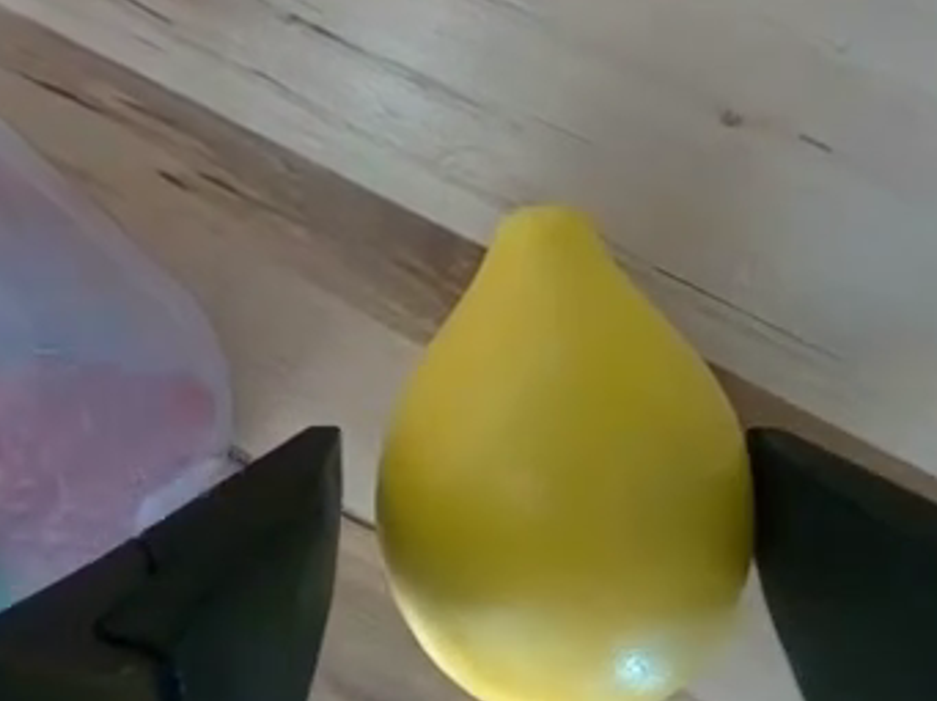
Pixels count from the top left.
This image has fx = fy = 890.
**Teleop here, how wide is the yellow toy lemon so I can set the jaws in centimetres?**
That'd be about 4.3 cm.

